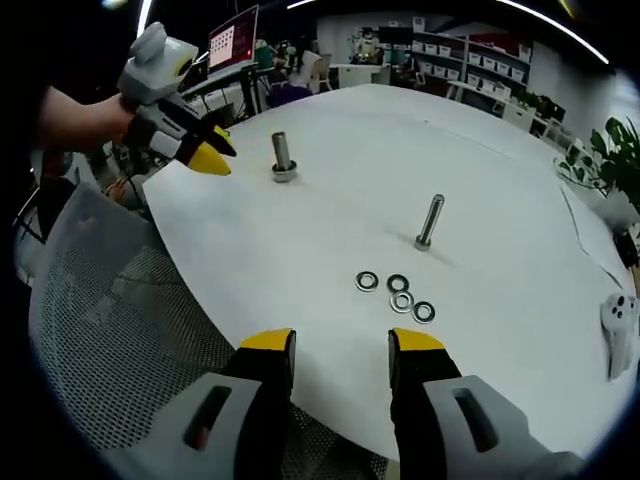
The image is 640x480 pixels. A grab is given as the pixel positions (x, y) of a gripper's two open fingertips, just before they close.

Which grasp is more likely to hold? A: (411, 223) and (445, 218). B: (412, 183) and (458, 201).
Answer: A

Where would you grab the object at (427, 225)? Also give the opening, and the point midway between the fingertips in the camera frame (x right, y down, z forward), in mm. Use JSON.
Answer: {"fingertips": [[422, 207], [439, 241]], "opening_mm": 42, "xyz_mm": [88, -14, 175]}

